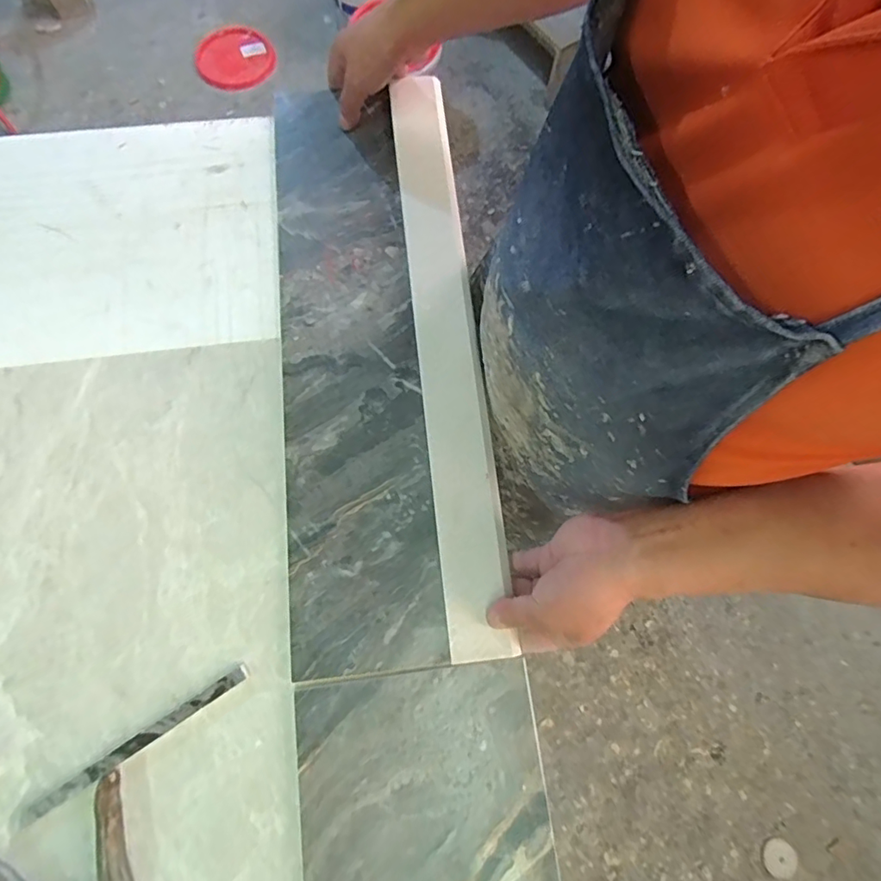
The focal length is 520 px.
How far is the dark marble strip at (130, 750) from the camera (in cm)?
41.1
